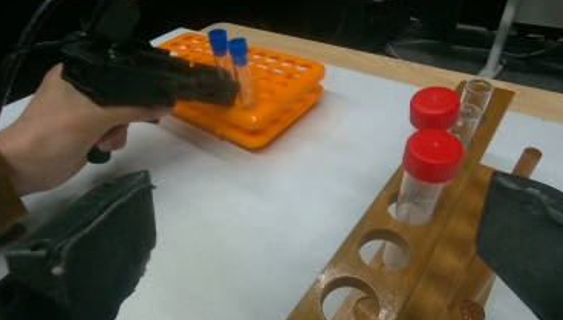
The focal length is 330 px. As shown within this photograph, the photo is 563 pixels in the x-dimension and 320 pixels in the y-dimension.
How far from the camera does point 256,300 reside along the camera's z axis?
0.224 metres

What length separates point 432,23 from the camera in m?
1.684

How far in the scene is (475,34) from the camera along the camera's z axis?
74.06 inches

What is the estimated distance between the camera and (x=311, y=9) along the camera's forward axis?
154.3 cm

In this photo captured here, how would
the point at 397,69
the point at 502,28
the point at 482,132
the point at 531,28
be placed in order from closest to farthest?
1. the point at 482,132
2. the point at 397,69
3. the point at 502,28
4. the point at 531,28

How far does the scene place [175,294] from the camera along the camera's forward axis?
0.765 feet

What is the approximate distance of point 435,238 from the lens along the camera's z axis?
0.149m

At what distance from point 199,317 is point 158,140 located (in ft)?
0.719

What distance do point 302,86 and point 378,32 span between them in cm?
163.0

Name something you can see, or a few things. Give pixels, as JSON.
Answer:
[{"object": "uncapped clear tube", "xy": [476, 97]}]

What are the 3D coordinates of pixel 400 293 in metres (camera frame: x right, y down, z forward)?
(0.047, 0.053, 0.131)

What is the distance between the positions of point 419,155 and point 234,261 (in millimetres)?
171

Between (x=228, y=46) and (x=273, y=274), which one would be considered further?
(x=228, y=46)

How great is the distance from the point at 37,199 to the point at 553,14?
1.734 metres

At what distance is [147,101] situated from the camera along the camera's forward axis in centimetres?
26.5

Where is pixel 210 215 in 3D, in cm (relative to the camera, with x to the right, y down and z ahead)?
(-6.1, 4.8, 28.5)

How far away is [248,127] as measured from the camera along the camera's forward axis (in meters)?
0.312

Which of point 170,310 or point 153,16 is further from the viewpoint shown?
point 153,16
